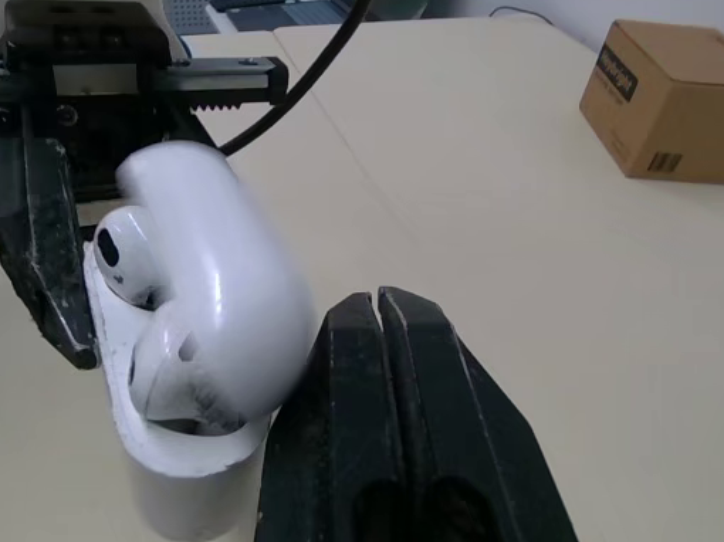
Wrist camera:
- how far away is the lid @ (223, 273) from point (196, 119)
- 3.9 inches.
- Compare the depth of the lid @ (223, 273) and point (196, 119); which is closer to the camera?
- The lid @ (223, 273).
- Estimate how far from the lens point (70, 329) is.
- 3.1 inches.
